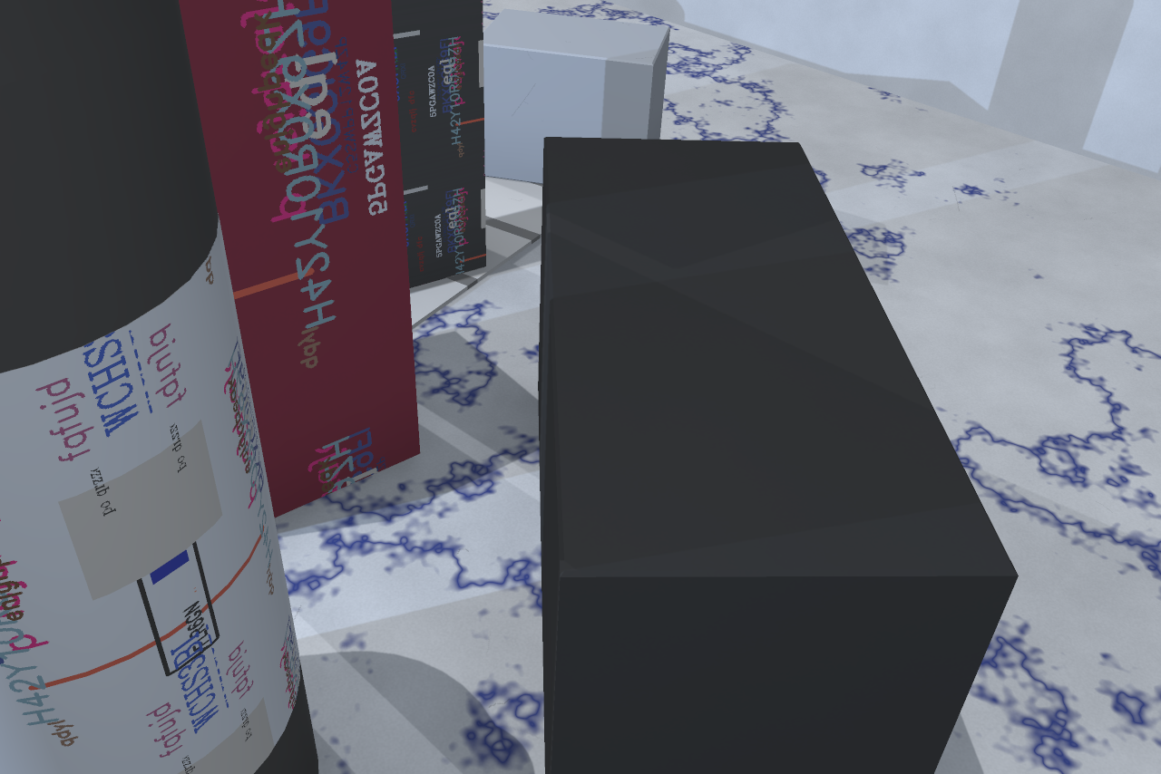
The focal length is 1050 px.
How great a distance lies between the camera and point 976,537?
19.1 centimetres

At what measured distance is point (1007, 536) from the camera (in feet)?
1.09

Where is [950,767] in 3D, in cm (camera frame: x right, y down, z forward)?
(9.4, 9.6, 26.5)

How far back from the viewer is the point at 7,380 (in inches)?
5.31

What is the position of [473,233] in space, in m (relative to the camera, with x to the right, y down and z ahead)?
(-0.044, -0.064, 0.435)

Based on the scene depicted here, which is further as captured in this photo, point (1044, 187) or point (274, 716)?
point (1044, 187)

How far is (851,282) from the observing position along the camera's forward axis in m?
0.26

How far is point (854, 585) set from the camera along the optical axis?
185 mm

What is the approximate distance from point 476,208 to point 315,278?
15.1 centimetres

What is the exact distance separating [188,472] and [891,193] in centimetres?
43.8

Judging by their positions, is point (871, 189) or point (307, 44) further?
point (871, 189)

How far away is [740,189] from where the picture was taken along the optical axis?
0.30 metres

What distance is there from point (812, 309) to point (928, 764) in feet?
0.34

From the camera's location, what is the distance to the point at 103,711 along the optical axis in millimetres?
174

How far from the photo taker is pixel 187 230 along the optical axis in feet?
0.50

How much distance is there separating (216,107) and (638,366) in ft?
0.38

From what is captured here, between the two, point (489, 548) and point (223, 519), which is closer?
point (223, 519)
